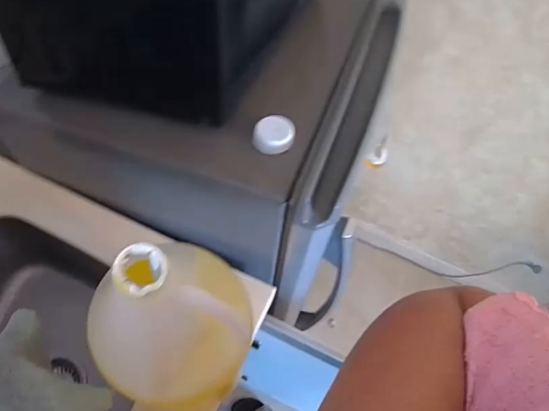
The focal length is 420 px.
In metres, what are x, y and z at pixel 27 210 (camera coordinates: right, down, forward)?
(-0.360, 0.001, 0.540)

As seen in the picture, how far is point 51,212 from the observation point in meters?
0.54

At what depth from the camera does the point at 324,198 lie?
435 mm

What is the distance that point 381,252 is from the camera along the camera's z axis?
1508 mm

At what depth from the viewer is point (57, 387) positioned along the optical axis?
0.29 metres

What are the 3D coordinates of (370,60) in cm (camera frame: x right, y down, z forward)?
(13.6, -20.4, 55.5)

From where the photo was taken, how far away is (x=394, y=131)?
1124 mm

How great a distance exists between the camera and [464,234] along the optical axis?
1301 mm

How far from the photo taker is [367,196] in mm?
1427

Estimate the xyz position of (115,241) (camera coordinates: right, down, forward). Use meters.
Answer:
(-0.219, 0.048, 0.551)

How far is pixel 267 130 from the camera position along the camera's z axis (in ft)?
1.41

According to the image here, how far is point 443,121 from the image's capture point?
1.02m
